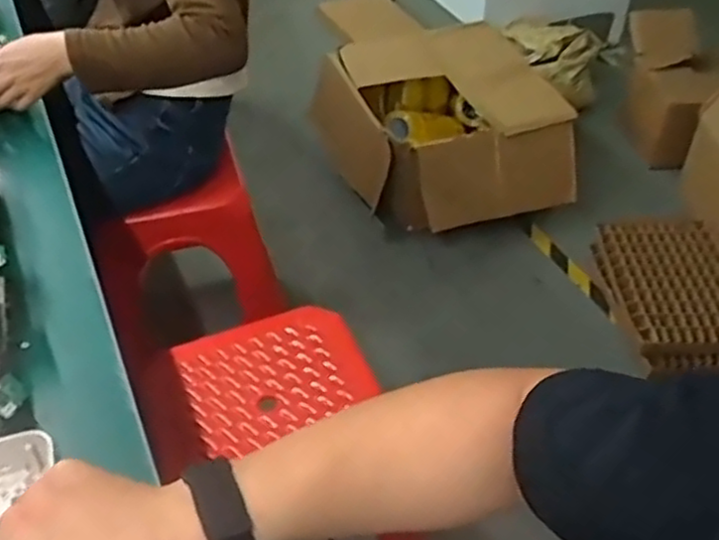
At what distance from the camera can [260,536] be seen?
1.226 feet

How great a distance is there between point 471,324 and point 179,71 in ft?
3.347

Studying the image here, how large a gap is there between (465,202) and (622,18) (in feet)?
3.839

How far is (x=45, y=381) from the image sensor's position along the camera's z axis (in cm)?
62.9

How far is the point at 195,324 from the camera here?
159.5 centimetres

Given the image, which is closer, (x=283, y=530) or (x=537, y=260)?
(x=283, y=530)

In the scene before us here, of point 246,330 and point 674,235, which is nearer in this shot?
point 246,330

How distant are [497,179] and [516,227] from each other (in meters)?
0.150

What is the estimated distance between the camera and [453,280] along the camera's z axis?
68.77 inches

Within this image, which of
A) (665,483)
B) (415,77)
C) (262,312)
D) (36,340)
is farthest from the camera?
(415,77)

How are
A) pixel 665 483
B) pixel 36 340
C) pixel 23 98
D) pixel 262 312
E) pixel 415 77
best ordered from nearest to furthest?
pixel 665 483
pixel 36 340
pixel 23 98
pixel 262 312
pixel 415 77

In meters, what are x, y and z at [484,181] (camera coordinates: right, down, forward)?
(0.311, -0.221, 1.744)

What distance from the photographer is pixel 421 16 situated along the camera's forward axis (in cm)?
270.9

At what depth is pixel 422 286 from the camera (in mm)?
1768

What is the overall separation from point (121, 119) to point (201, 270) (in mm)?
647

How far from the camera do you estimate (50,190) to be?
0.805 meters

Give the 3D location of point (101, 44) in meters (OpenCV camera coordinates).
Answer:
(-0.321, -0.281, 0.894)

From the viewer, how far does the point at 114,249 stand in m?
1.175

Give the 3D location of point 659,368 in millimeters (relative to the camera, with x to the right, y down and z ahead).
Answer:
(638, 210, 1477)

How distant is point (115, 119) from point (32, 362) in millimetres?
623

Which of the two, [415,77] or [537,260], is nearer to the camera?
[537,260]

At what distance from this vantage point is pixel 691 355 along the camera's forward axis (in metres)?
1.463

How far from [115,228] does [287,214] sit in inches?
30.67
